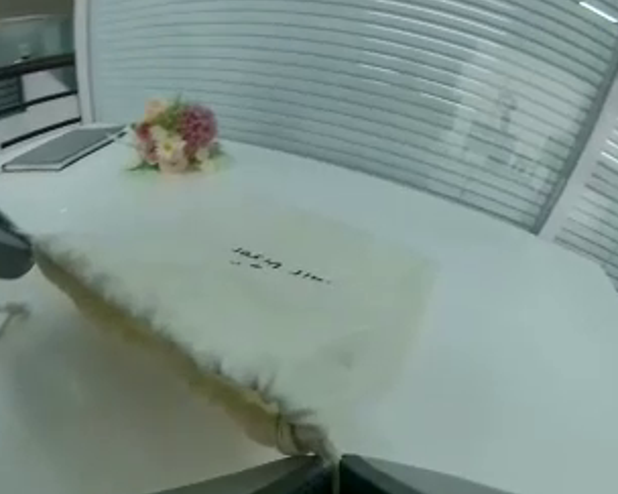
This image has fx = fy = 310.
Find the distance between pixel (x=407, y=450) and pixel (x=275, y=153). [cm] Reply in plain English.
The vector from pixel (x=407, y=450) to pixel (x=275, y=153) has a length of 53.2 cm.

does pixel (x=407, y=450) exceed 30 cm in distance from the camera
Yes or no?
no

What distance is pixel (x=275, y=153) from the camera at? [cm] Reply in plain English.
The distance from the camera to pixel (x=275, y=153) is 57.6 cm.

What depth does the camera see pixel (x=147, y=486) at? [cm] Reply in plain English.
From the lens, pixel (x=147, y=486) is about 11.8 cm away.

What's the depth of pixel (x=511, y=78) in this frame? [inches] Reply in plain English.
Relative to the camera, pixel (x=511, y=78) sits at a depth of 16.2 in.

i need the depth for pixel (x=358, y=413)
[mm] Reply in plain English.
Pixel (x=358, y=413) lies at roughly 169 mm from the camera.

